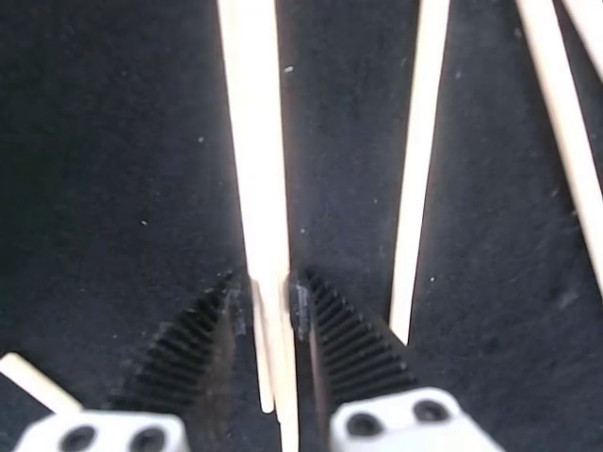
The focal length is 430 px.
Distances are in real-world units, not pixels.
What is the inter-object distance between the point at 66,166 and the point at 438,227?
101 mm

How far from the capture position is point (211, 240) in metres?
0.12

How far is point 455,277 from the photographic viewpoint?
125 millimetres

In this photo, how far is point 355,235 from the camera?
12.0 cm

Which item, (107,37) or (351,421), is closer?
(351,421)

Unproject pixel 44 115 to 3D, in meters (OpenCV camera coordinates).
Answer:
(-0.062, -0.026, 0.106)

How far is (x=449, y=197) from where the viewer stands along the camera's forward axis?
114mm

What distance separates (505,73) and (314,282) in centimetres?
7.0

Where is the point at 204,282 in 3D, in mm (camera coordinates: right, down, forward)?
(-27, 19, 127)

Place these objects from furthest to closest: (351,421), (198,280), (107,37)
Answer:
(198,280) → (107,37) → (351,421)

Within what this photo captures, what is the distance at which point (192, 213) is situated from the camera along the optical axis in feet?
0.38

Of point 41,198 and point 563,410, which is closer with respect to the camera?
point 41,198

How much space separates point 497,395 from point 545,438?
30 mm

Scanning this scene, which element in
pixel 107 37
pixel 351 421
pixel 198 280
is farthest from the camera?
pixel 198 280

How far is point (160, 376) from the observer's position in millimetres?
89

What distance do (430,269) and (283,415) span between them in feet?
0.24

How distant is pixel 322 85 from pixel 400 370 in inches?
2.63

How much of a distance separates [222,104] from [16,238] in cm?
7.1

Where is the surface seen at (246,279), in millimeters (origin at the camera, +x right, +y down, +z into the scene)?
(-14, 16, 119)

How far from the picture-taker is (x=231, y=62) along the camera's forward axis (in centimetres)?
10.0

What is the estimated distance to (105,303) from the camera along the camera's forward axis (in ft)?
0.43

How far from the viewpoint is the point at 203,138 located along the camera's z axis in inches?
4.25

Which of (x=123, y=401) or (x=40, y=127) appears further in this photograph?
(x=40, y=127)
